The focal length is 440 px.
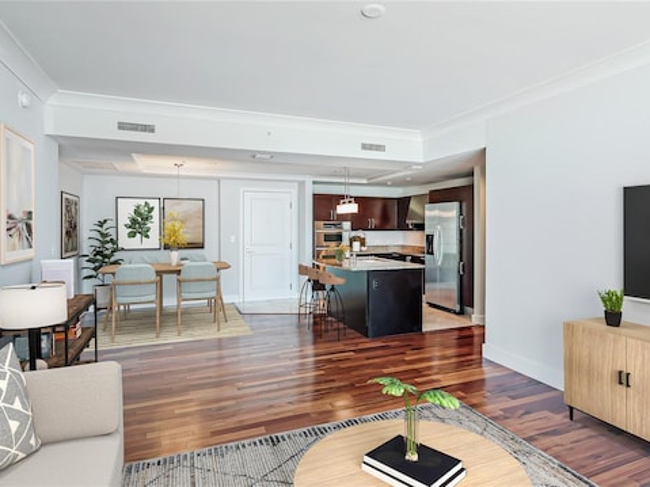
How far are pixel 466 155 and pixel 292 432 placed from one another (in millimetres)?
3585

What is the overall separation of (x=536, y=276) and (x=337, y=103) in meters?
2.52

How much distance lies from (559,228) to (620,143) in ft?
2.72

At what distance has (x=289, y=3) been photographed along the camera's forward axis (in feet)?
8.11

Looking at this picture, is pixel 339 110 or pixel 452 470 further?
pixel 339 110

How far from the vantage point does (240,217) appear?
8498mm

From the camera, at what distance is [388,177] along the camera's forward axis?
7.86 m

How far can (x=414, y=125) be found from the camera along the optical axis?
5.14 m

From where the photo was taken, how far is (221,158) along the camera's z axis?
5447 mm

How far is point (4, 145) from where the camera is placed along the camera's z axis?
3.17m

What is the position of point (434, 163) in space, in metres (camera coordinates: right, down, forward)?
(1.46, -1.05, 5.65)

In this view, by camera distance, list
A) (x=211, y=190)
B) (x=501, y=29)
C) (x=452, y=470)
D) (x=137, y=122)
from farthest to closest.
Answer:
1. (x=211, y=190)
2. (x=137, y=122)
3. (x=501, y=29)
4. (x=452, y=470)

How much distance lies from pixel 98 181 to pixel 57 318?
19.0 feet

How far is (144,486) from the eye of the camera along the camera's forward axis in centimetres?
243

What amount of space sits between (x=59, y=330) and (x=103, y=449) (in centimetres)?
176

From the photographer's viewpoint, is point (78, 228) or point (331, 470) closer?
point (331, 470)

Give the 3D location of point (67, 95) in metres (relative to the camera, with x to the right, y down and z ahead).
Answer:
(-2.34, -1.36, 4.24)

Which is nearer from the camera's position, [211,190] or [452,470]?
[452,470]

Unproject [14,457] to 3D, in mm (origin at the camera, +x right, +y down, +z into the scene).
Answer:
(-1152, 802, 1748)

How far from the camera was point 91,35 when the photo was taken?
9.80 ft

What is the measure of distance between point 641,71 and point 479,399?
272 centimetres

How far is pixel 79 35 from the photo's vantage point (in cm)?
300

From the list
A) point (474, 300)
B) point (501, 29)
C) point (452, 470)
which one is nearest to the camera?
point (452, 470)
